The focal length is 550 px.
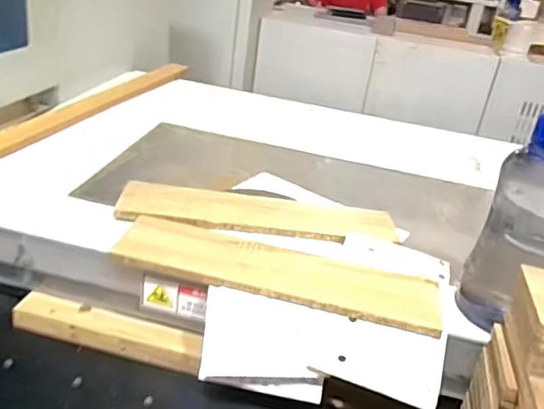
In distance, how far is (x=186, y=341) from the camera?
2.100 feet

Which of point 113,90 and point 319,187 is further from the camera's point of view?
point 113,90

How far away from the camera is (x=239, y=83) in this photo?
2044mm

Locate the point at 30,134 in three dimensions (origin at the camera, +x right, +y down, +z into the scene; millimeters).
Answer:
(-388, -113, 887)

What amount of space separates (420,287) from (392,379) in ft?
0.404

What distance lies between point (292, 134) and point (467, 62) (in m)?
1.358

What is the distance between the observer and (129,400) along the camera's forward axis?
1.914 feet

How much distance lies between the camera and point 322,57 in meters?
2.200

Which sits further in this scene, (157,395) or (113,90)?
(113,90)

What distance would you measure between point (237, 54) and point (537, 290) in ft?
5.276

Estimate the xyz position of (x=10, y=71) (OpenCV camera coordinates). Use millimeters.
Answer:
(-422, -214, 892)

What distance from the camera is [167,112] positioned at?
1.059 m

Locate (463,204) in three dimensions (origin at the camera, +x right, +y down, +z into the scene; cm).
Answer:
(30.2, 0.1, 87.1)

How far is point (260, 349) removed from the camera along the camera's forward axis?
576 mm

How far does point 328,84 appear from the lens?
223.7cm

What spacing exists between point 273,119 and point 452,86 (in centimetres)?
133.2

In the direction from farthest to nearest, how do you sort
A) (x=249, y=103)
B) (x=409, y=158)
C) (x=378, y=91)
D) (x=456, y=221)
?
(x=378, y=91), (x=249, y=103), (x=409, y=158), (x=456, y=221)

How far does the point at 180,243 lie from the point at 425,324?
0.285m

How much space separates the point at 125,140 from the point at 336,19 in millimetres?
1678

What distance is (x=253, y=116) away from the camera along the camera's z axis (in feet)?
3.670

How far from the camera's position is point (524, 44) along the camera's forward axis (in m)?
2.090

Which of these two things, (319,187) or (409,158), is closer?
(319,187)

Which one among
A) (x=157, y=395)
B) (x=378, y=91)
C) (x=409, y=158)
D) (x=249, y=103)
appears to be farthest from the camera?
(x=378, y=91)
